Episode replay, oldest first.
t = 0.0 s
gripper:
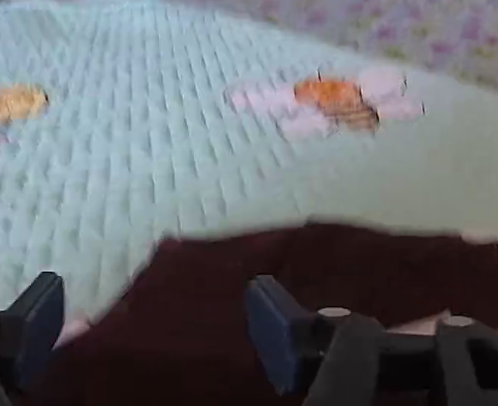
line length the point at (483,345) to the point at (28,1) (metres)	0.802
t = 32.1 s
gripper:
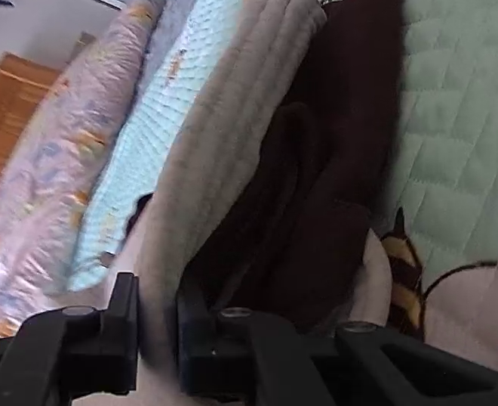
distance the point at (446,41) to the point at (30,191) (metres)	1.298
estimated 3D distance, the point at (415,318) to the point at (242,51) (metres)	0.099
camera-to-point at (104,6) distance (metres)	2.786
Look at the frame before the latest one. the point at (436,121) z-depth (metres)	0.476
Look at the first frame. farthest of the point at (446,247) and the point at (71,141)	point at (71,141)
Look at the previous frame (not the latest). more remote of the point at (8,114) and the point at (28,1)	point at (28,1)
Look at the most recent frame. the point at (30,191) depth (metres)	1.332
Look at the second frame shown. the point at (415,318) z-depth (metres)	0.155
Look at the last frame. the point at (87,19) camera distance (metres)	2.662
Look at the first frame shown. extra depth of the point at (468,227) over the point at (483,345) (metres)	0.268
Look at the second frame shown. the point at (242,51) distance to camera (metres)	0.180
